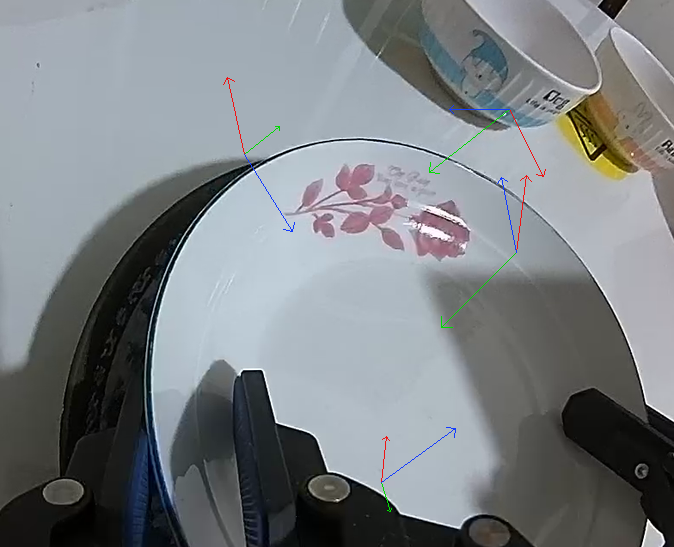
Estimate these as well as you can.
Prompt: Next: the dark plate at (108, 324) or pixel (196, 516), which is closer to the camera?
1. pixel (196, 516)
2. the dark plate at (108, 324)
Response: 1.

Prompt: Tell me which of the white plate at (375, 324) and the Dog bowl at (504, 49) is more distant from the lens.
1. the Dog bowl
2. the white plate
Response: 1.

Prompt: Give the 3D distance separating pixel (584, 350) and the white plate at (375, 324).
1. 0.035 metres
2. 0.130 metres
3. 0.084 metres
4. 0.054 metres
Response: 3.

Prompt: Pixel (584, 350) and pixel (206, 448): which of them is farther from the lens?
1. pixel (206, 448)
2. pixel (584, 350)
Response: 2.

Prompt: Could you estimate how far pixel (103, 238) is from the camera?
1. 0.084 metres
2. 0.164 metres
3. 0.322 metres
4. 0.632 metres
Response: 2.

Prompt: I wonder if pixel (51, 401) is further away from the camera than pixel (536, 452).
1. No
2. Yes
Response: 1.

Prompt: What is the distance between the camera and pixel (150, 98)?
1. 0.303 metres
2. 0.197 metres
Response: 2.

